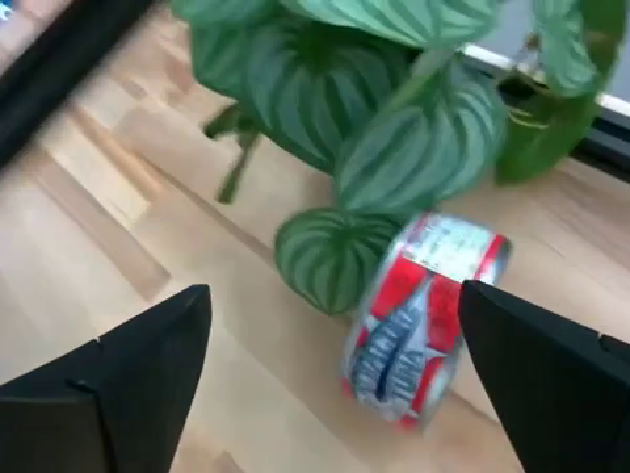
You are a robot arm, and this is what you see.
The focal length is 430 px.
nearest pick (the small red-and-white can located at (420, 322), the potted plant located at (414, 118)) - The small red-and-white can.
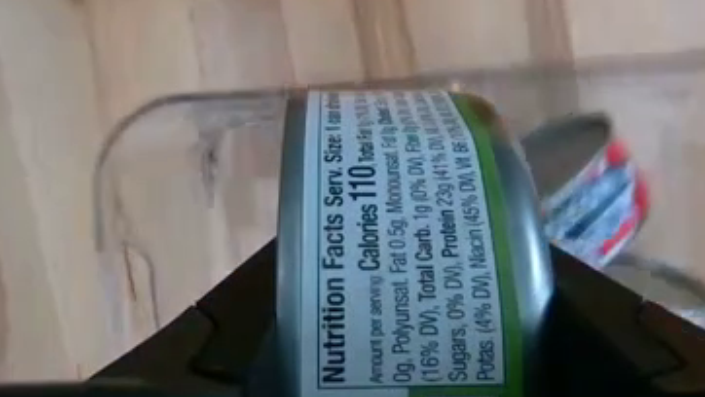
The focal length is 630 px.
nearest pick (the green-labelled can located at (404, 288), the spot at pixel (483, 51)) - The green-labelled can located at (404, 288).
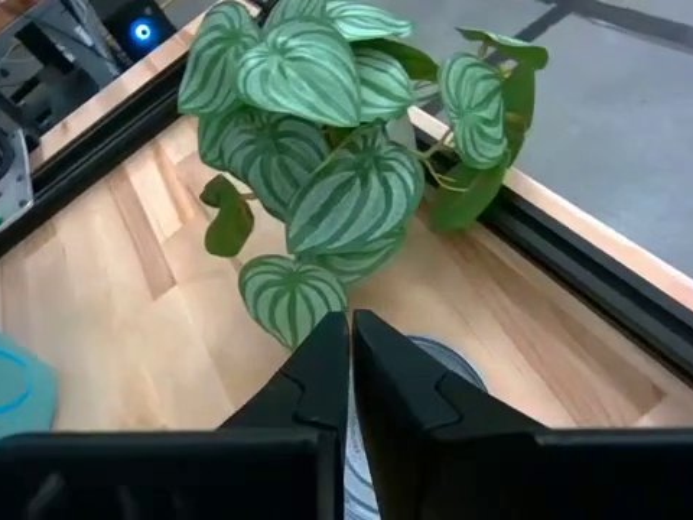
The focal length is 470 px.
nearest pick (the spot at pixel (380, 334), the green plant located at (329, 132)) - The spot at pixel (380, 334).
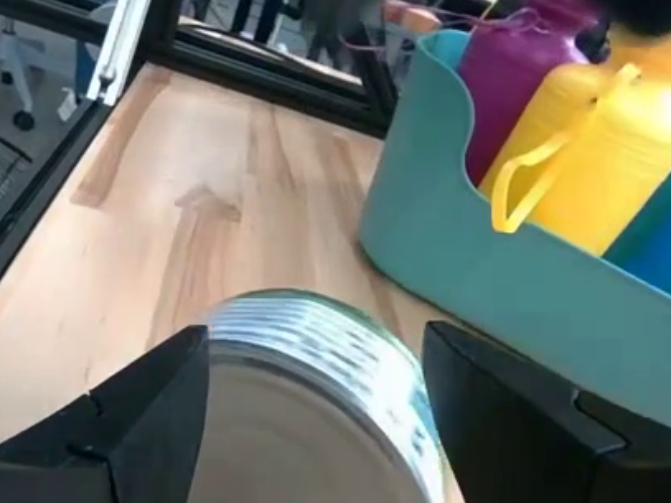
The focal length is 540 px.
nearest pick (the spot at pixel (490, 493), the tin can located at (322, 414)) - The spot at pixel (490, 493).
